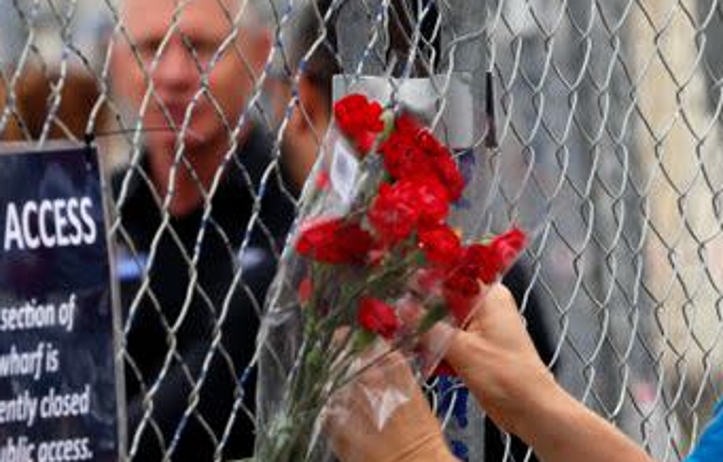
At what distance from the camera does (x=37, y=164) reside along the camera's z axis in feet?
13.9

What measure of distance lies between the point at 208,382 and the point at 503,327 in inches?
54.8

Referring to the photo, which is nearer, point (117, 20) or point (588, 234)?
point (117, 20)

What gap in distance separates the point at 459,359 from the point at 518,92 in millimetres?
3061

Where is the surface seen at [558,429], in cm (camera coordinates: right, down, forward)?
(20, 20, 429)

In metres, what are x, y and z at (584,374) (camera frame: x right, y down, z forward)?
(0.32, 0.21, 6.01)

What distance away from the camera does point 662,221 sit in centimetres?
820

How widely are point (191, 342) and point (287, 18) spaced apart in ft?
4.14

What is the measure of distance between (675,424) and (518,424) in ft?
6.39

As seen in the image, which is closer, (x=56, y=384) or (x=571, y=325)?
(x=56, y=384)

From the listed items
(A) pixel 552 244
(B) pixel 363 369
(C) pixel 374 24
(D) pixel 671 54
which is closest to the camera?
(B) pixel 363 369

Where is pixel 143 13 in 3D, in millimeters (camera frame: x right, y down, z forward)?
(-353, -351, 6736)

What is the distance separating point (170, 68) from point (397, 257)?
2678mm

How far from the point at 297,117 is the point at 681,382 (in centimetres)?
71

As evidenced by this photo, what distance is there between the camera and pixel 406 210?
3918 millimetres

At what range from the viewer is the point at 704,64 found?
7754mm

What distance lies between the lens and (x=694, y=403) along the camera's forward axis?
6566mm

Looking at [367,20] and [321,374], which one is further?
[367,20]

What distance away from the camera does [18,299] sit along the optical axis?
13.8ft

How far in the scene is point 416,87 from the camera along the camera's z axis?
184 inches

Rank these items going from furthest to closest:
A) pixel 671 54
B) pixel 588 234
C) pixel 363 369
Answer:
pixel 671 54, pixel 588 234, pixel 363 369

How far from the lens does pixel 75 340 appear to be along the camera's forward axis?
4272 mm

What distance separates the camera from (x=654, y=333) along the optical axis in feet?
25.2
